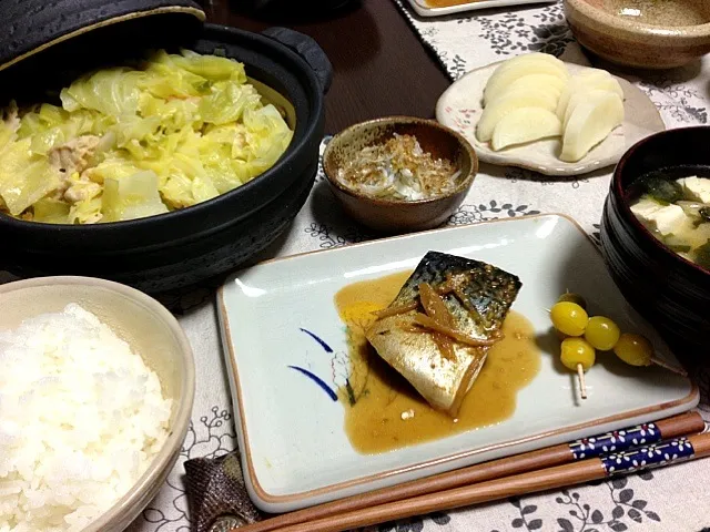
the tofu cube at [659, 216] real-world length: 3 cm
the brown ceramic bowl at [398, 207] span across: 9 cm
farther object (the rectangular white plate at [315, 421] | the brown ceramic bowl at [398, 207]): the brown ceramic bowl
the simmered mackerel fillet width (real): 7 cm
